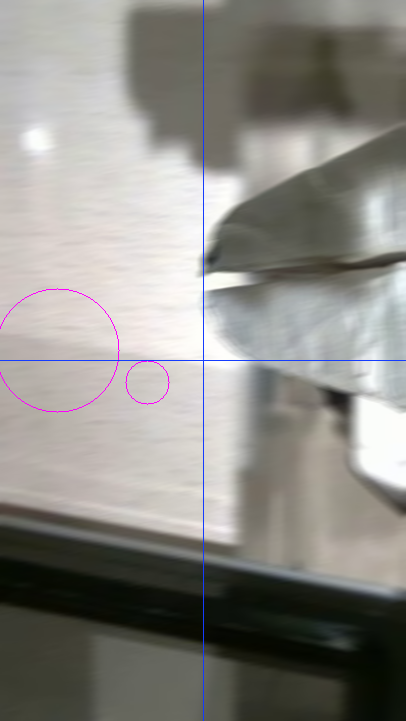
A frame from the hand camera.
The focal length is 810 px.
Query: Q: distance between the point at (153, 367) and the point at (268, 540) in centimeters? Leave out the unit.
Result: 13.7
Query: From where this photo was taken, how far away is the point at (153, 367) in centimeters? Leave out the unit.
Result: 49.1
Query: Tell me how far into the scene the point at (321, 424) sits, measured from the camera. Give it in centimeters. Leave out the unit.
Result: 49.1
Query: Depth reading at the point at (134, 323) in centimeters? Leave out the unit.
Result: 48.4
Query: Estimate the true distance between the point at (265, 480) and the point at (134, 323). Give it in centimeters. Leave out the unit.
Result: 12.8
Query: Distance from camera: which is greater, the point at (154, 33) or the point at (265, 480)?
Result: point at (265, 480)
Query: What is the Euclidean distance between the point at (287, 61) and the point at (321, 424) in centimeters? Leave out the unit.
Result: 21.1
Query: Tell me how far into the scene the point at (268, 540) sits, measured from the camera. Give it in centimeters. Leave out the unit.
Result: 52.2
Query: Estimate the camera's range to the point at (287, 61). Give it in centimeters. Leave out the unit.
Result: 42.8
